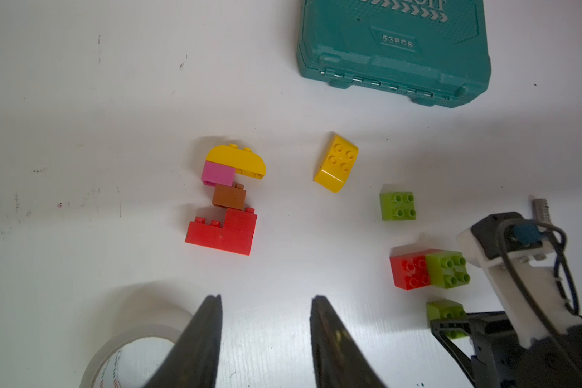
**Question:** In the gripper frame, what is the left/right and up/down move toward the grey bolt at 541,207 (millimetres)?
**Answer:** 372 to the right and 97 down

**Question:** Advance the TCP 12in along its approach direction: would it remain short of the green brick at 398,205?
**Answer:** No

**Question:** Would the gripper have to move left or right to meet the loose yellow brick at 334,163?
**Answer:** right

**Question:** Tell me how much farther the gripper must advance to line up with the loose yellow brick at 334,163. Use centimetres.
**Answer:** 19.0

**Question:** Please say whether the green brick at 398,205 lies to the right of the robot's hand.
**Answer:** Yes

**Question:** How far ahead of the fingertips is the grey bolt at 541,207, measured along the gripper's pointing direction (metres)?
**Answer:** 0.208

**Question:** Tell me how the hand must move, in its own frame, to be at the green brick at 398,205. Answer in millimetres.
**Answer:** 156 to the right, 72 down and 174 forward

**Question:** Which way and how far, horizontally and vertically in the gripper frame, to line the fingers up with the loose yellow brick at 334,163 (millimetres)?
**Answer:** 78 to the right and 27 down

